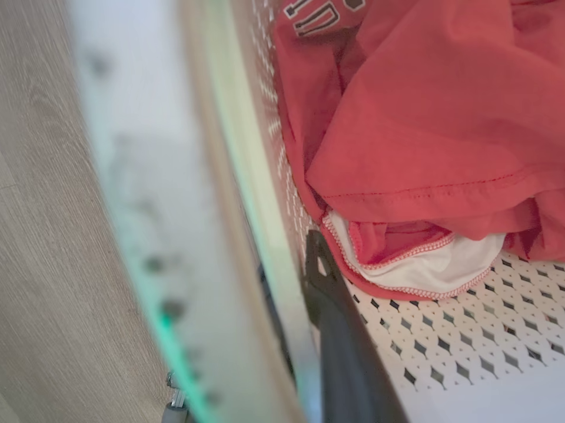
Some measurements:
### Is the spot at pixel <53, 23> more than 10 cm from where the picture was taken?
yep

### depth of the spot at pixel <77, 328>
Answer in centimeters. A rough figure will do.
That's 44 cm.

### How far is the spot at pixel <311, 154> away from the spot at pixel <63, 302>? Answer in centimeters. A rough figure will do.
Estimated: 46 cm.

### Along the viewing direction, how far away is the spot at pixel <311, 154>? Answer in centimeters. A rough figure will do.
14 cm, roughly.

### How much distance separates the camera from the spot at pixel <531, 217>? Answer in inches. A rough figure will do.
The depth is 6 in.

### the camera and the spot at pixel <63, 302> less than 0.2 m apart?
nope

